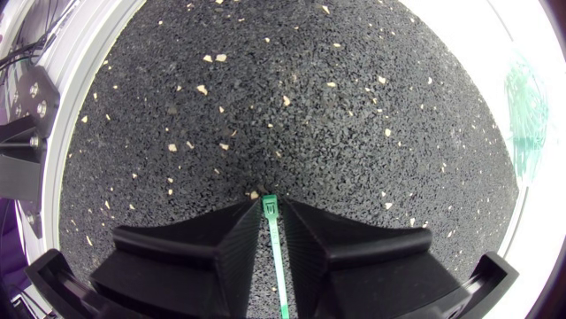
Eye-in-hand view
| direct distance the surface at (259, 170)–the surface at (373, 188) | 7.4 centimeters |
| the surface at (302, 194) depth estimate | 11.5 centimeters |
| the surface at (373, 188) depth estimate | 11.8 centimeters |
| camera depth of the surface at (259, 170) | 11.4 centimeters |
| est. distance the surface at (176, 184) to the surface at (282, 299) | 10.8 centimeters |
